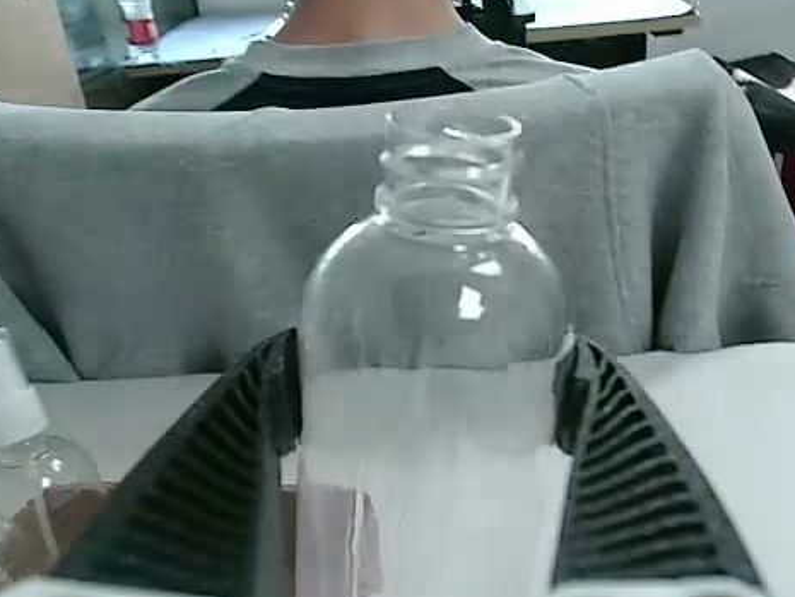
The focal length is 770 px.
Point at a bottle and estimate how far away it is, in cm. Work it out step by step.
Pixel: (435, 327)
Edges: (305, 396), (553, 402)
Apparent size = √((553 - 305)² + (402 - 396)²) = 248 px
True size ≈ 4.2 cm
Depth = focal length × true size / apparent size = 770 × 4.2 / 248 = 13.0 cm
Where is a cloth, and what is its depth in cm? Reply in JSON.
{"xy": [139, 245], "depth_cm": 46.5}
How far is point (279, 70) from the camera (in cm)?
51.0
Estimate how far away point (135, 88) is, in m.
1.626
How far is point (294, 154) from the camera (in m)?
0.437
